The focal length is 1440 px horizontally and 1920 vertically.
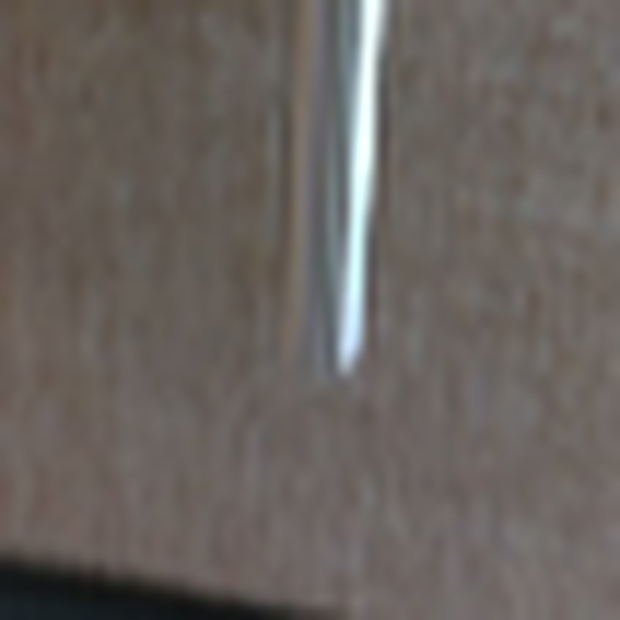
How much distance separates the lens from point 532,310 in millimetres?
239

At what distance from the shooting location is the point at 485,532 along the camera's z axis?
27.2cm

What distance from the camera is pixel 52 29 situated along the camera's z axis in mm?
223

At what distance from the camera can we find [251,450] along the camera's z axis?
0.271m

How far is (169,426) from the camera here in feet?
0.886

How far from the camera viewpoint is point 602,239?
8.96 inches

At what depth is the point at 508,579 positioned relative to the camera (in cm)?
27.8

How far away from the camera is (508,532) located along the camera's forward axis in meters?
0.271

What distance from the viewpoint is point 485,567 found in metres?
0.278
